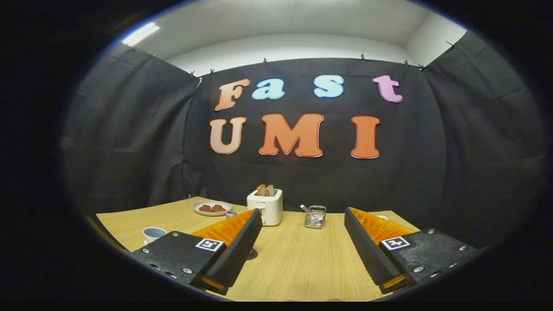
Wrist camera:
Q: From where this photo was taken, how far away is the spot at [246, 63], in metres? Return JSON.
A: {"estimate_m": 1.370}
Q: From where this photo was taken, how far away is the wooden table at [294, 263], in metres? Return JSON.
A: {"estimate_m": 0.354}
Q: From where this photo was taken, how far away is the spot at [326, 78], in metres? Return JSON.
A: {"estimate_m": 0.863}
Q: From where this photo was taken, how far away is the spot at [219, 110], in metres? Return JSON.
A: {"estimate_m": 1.076}
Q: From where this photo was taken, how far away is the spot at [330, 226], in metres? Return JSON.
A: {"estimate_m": 0.592}
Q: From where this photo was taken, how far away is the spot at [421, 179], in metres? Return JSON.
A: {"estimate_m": 0.657}
